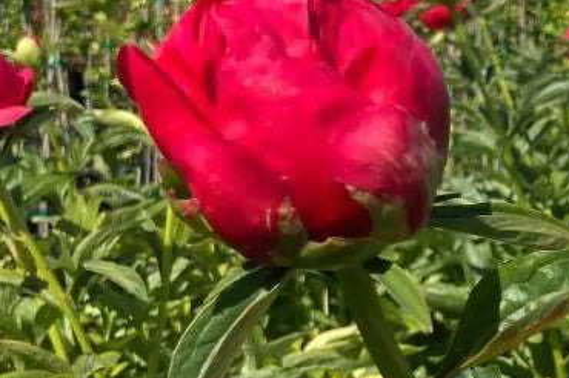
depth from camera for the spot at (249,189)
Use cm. 58.3
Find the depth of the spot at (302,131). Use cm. 58.5
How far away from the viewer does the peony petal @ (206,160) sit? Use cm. 58.7
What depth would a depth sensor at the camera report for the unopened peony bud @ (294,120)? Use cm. 58.4
